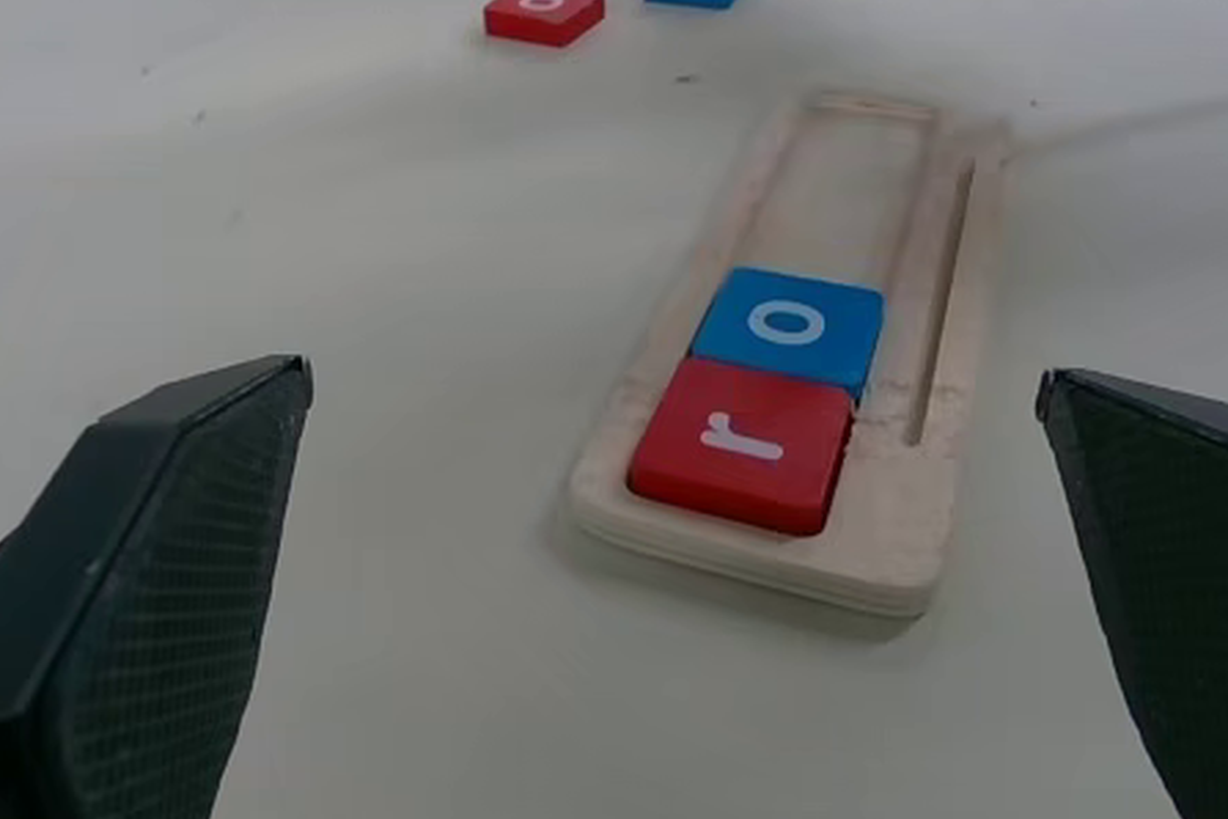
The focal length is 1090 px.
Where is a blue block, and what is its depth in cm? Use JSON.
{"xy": [811, 328], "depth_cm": 19.2}
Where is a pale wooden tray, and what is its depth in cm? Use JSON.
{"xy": [872, 191], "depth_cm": 24.4}
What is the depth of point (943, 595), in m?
0.159
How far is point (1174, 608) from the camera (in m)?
0.080
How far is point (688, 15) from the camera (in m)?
0.345
